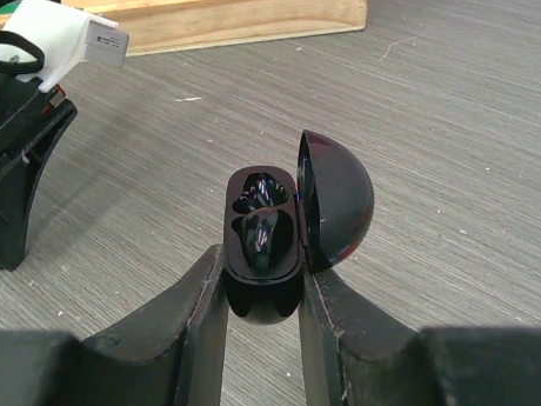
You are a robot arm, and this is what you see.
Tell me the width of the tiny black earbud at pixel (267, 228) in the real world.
about 1.4 cm
